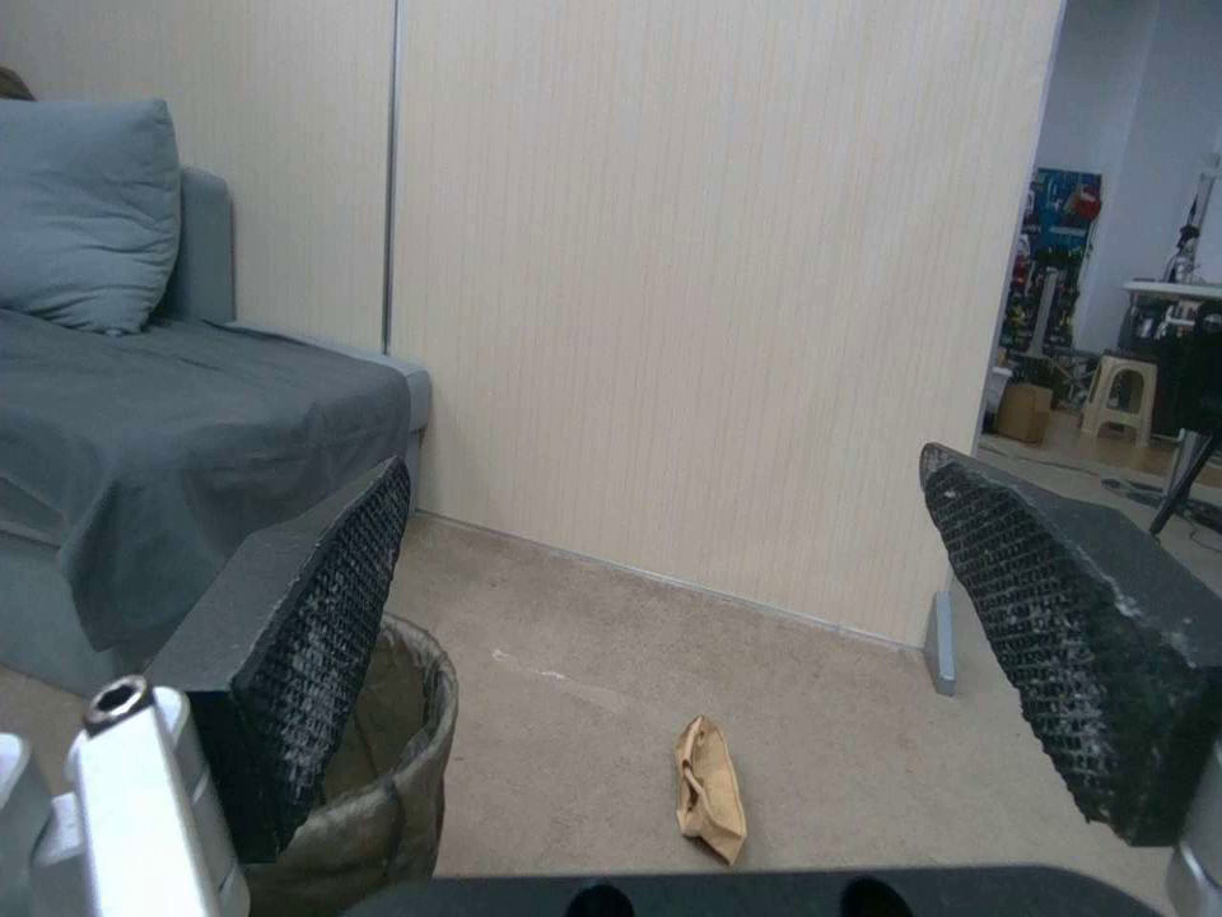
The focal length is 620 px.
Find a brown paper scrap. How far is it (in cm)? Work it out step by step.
Pixel: (712, 787)
Endpoints: (677, 797), (739, 785)
Size in pixels = sqrt((739 - 677)**2 + (797 - 785)**2) = 63 px
Real size ~ 8.4 cm
Depth = focal length * real size / size in pixels = 620 * 8.4 / 63 = 82.7 cm
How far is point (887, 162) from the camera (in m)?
1.097
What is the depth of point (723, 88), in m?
1.153
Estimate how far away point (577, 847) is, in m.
0.762
